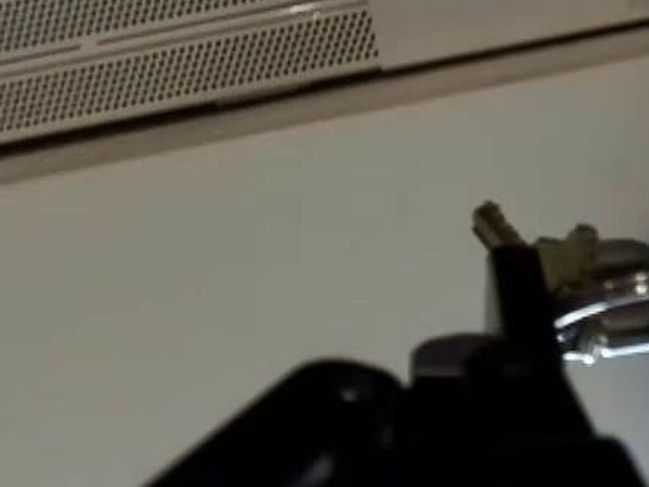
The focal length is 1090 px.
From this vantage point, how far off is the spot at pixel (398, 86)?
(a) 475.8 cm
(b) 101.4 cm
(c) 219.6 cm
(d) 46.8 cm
d
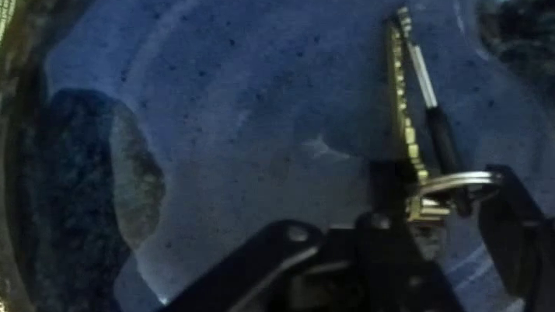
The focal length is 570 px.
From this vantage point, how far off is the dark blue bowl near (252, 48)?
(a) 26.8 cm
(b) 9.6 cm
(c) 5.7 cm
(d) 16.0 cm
d
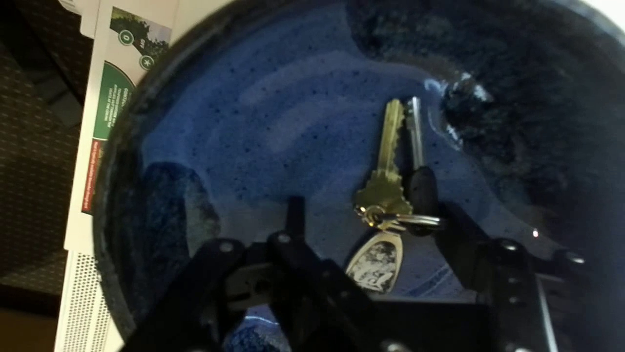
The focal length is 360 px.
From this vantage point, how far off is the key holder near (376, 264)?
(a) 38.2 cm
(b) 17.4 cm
b
